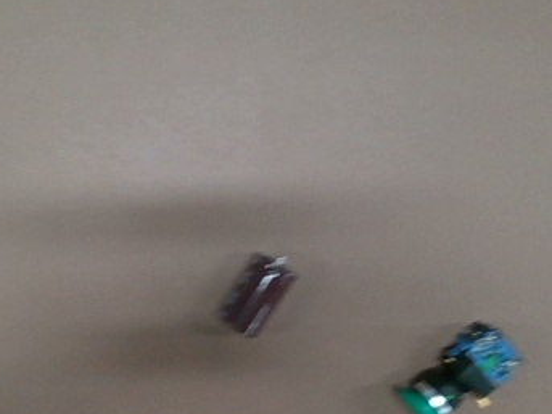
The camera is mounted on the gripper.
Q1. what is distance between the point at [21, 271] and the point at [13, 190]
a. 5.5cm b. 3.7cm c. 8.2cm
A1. a

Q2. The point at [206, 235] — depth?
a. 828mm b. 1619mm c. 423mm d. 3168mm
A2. c

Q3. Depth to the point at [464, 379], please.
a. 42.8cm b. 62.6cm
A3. a

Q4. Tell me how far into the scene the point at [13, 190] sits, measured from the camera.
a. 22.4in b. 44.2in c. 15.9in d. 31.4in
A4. c

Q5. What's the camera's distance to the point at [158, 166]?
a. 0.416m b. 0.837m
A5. a

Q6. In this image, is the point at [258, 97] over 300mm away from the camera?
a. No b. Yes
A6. b

